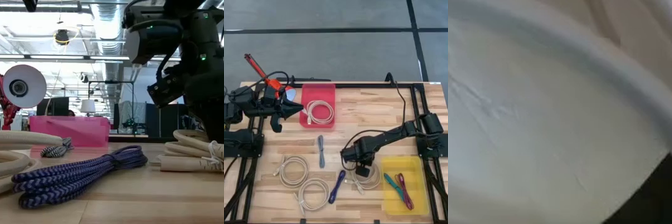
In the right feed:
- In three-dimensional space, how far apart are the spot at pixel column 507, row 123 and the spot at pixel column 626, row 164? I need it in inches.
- Approximately 1.3 in.
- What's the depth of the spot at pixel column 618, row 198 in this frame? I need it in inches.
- Approximately 4.6 in.
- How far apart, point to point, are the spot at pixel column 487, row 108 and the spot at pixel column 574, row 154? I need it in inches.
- Approximately 1.0 in.
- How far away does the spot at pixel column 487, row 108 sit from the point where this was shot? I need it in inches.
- Approximately 4.4 in.
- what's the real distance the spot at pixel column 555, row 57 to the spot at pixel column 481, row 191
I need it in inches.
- Approximately 2.0 in.
